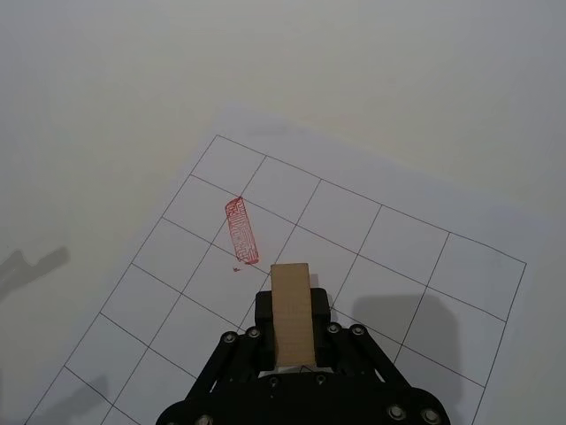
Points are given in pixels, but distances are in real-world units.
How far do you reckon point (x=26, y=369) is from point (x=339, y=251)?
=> That's roughly 18.2 centimetres.
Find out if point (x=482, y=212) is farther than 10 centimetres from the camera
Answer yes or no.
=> Yes.
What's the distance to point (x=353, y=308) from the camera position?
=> Estimated at 17.7 centimetres.
